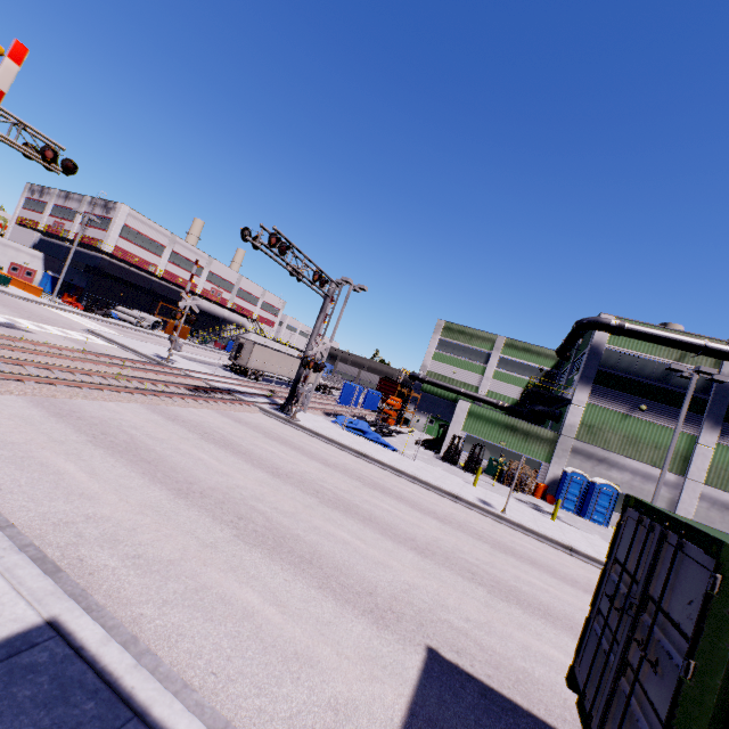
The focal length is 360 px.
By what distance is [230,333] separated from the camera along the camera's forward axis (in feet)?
214

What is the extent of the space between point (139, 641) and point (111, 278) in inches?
2269

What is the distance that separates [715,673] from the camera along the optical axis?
248 cm

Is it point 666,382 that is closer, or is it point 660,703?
point 660,703

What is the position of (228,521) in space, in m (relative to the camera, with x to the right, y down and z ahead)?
(-2.92, 3.36, 7.83)

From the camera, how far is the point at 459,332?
4825cm

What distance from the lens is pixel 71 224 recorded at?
2087 inches

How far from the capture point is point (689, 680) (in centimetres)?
254

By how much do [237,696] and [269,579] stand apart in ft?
7.51

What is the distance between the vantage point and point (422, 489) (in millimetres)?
17125

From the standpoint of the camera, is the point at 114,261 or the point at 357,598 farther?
the point at 114,261

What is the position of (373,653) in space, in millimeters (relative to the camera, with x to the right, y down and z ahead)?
(129, 4376, 5523)

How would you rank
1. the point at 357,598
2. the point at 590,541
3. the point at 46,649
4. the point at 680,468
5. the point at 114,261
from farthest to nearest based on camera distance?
the point at 114,261, the point at 680,468, the point at 590,541, the point at 357,598, the point at 46,649

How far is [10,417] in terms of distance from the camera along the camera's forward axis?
8.95 meters

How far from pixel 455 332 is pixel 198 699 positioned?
4733 centimetres

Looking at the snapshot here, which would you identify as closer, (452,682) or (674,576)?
(674,576)

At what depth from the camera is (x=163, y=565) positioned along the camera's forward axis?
18.9 ft

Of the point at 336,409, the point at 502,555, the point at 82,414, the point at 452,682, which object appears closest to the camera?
the point at 452,682

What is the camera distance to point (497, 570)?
10602mm

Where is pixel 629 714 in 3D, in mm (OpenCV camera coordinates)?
(2248, 2973, 3094)

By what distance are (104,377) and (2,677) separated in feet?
48.7

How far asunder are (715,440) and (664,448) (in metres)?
2.93

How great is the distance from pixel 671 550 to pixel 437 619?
5.13m
